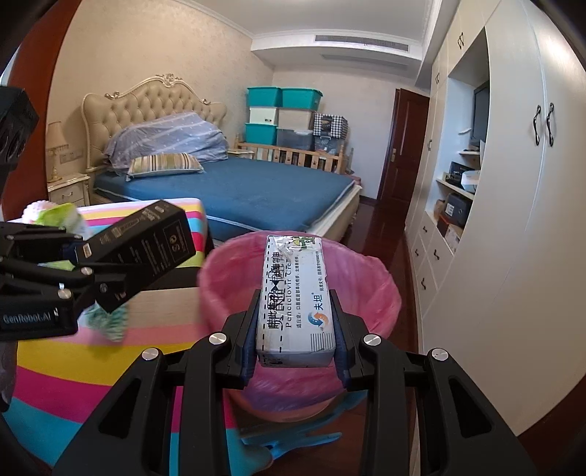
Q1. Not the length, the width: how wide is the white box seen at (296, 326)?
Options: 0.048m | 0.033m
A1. 0.033m

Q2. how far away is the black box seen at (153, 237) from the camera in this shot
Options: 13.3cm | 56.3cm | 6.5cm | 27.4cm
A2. 13.3cm

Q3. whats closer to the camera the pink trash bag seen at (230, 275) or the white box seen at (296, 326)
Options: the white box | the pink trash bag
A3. the white box

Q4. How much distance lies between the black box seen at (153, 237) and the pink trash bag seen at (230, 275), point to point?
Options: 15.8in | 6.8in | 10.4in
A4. 6.8in

